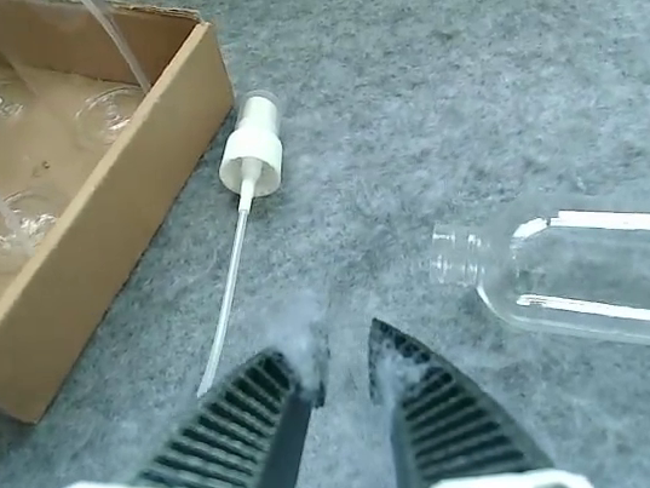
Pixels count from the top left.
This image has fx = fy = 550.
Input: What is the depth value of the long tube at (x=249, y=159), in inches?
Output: ~8.0in
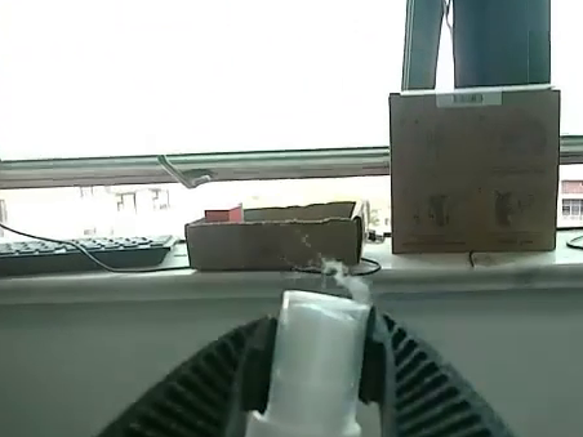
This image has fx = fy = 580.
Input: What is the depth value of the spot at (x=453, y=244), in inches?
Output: ~25.1in
